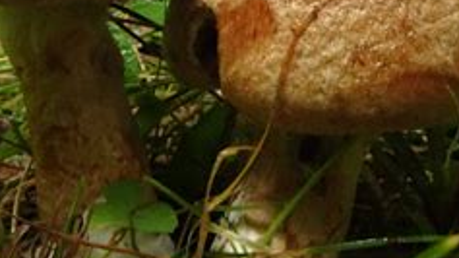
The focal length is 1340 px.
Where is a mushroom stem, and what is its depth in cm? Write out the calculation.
Pixel: (72, 105)
Edges: (51, 8), (90, 204)
Size in pixels = √((90 − 51)² + (204 − 8)²) = 200 px
Real size ≈ 4.6 cm
Depth = focal length × real size / size in pixels = 1340 × 4.6 / 200 = 30.8 cm
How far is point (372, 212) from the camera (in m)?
0.321
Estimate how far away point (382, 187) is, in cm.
32.8
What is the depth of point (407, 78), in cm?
25.8
